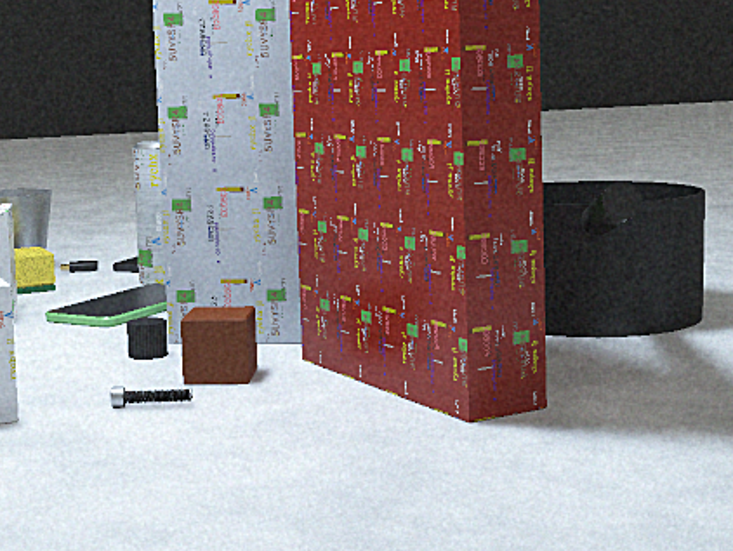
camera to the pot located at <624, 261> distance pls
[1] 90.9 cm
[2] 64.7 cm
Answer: 1
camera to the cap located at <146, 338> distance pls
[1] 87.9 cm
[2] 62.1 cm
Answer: 1
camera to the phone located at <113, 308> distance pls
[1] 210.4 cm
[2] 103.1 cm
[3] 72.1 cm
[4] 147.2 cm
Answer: 2
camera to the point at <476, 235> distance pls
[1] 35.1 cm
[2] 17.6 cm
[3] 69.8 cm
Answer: 3
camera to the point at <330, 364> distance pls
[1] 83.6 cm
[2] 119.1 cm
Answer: 1
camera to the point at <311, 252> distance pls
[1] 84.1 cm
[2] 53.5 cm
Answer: 1
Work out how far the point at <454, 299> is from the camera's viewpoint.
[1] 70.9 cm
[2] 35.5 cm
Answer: 1
